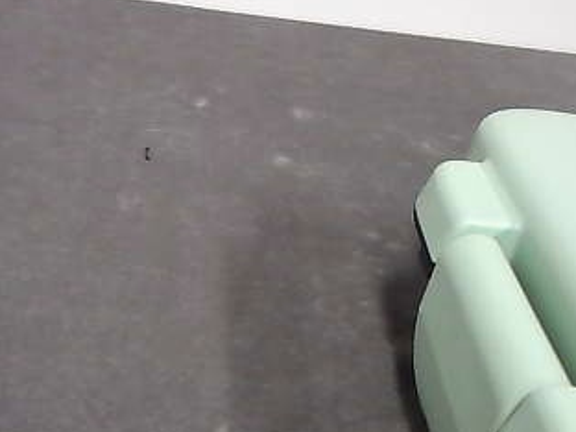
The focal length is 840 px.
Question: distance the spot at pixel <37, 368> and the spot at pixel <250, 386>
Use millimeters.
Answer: I'd say 78 millimeters.

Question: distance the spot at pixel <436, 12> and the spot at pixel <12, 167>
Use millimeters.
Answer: I'd say 421 millimeters.

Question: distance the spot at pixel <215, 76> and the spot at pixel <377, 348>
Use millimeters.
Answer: I'd say 287 millimeters.

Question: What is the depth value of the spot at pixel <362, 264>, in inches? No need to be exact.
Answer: About 16 inches.

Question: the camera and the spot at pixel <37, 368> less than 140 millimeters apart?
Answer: Nope

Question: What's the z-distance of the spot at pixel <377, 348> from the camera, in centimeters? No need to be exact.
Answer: 34 centimeters or so.

